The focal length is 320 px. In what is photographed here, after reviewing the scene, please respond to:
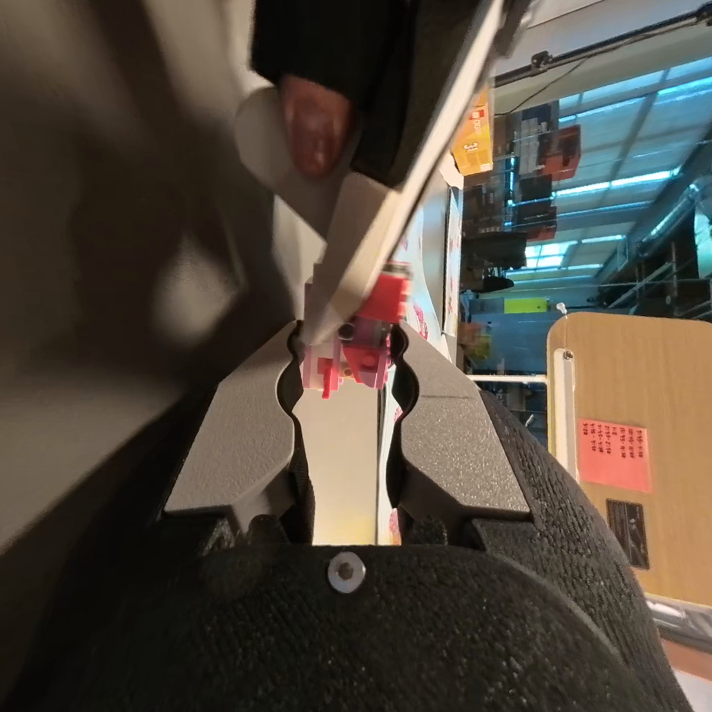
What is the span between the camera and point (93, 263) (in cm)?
7.7

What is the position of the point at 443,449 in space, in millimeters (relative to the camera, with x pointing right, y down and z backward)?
(21, 22, -76)

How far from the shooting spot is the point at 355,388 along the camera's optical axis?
21.8 cm

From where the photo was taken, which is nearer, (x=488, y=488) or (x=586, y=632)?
(x=586, y=632)

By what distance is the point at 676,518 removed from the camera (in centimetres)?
38.7

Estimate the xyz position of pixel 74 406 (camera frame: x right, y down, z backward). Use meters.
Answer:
(-0.067, 0.012, -0.074)

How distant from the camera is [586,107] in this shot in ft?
11.537

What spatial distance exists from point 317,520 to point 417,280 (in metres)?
0.244

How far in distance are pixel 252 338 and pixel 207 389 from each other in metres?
0.028

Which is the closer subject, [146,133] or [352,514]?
[146,133]

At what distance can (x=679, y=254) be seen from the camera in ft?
14.019

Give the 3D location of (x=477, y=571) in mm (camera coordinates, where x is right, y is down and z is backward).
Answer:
(19, 34, -51)

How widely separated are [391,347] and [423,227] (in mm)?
297

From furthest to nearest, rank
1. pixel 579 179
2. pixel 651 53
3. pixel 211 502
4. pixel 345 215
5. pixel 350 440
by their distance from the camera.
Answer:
1. pixel 579 179
2. pixel 651 53
3. pixel 350 440
4. pixel 345 215
5. pixel 211 502

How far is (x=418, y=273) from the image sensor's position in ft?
1.134

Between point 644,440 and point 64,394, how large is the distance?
56.1 centimetres

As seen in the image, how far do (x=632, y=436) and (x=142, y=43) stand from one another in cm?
56.1

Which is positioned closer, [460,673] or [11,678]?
[460,673]

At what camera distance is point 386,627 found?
4.5 centimetres

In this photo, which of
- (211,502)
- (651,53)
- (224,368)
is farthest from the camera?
(651,53)

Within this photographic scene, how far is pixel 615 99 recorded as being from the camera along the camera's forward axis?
11.166 feet

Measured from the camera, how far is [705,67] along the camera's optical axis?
302.0 cm

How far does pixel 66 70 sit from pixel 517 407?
4.747 m
